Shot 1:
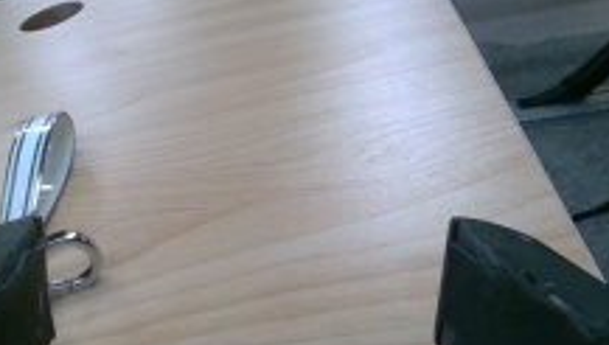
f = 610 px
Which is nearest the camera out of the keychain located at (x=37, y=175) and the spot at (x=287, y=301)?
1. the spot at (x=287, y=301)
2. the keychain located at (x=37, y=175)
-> 1
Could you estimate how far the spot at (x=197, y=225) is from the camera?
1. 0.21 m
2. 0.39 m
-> 1
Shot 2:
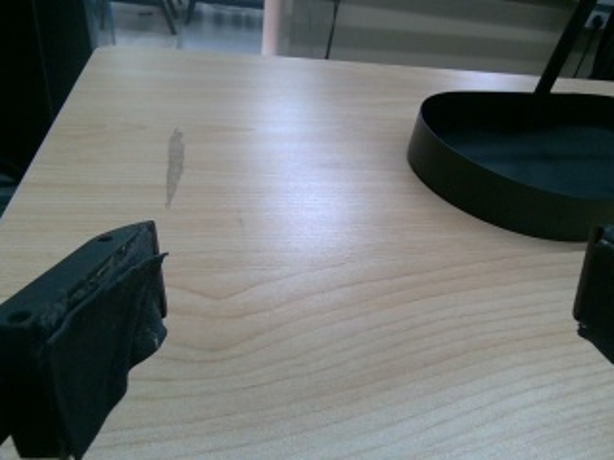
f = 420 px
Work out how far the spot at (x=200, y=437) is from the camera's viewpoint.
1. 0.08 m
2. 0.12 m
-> 2
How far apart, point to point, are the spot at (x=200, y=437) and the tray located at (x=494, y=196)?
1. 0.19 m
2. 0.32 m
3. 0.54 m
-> 1
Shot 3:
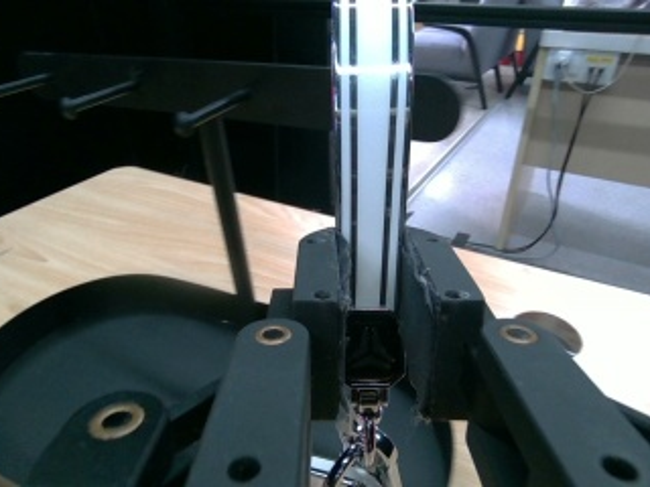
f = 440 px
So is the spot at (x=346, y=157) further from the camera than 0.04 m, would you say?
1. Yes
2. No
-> 1
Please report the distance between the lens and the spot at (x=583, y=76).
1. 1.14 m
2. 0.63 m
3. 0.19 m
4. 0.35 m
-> 1
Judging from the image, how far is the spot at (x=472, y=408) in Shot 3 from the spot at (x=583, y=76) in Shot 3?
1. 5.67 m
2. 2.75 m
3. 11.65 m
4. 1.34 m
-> 4
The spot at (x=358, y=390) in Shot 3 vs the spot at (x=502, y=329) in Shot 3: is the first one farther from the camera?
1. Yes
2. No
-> 1
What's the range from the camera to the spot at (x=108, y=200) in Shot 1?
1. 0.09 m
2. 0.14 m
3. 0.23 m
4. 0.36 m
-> 3
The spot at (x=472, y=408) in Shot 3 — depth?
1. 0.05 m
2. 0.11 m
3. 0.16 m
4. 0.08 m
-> 4
